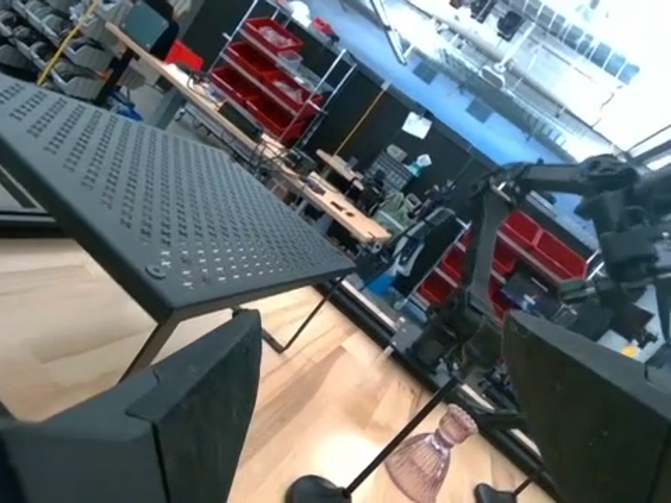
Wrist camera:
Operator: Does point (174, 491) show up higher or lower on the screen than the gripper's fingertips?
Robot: Point (174, 491) is lower in the photo.
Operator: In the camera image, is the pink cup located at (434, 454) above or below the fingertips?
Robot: The pink cup located at (434, 454) appears below the fingertips in the camera image.
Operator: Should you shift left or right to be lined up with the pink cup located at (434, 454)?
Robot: Looks like right.
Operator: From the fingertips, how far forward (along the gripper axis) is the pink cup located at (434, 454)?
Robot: Close to 27.0 centimetres.
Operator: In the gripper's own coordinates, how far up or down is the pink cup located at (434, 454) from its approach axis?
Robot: It's 29.5 centimetres down in the gripper's frame.
